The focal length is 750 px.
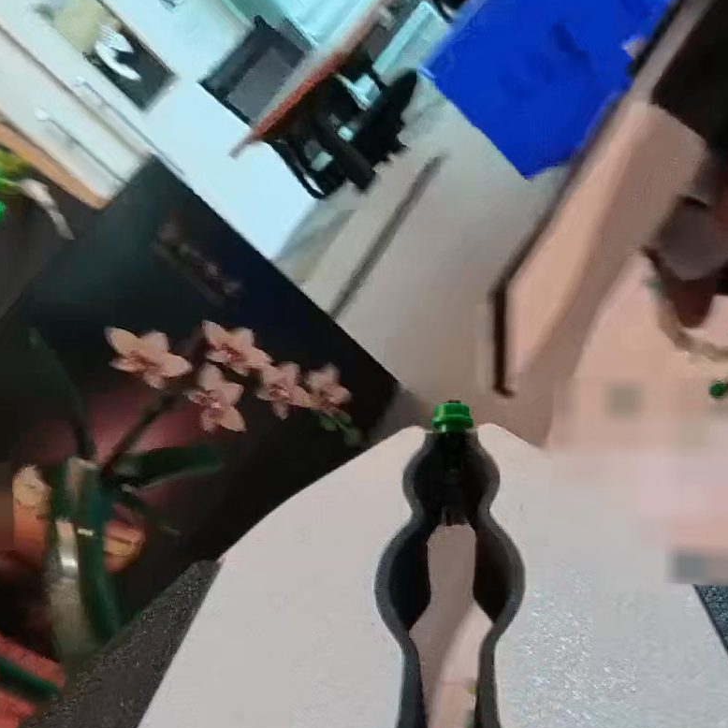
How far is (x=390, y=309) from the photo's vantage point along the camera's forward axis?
24.13 inches

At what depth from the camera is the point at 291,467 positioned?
1.401 feet

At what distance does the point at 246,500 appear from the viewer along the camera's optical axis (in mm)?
408

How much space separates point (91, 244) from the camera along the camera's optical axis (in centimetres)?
39.8

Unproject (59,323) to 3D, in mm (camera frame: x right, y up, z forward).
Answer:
(-139, 13, 380)

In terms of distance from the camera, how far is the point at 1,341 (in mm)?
365

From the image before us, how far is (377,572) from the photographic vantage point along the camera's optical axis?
0.091 metres

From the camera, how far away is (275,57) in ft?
11.514

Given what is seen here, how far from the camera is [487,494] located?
0.105m

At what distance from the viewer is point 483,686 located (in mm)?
72
